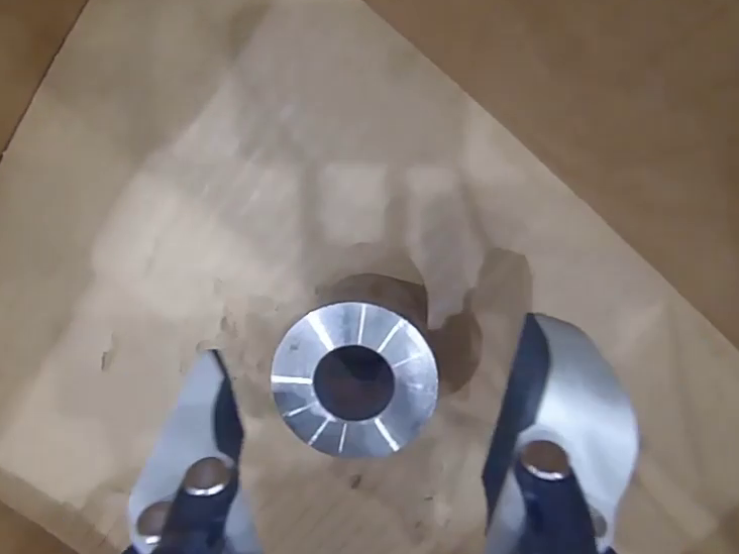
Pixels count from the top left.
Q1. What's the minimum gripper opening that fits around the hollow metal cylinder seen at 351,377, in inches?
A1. 1.5 inches.

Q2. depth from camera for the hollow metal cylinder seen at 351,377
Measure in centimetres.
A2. 11.7 centimetres.

